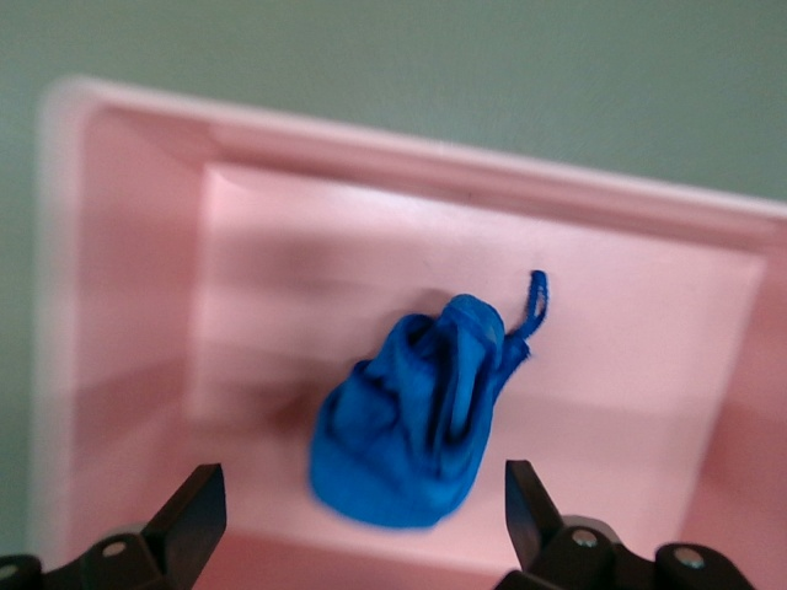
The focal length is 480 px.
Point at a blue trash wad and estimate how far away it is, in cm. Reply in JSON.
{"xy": [418, 424], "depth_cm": 22.3}
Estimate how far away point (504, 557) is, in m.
0.290
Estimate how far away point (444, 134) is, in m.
0.244
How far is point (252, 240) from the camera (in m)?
0.253
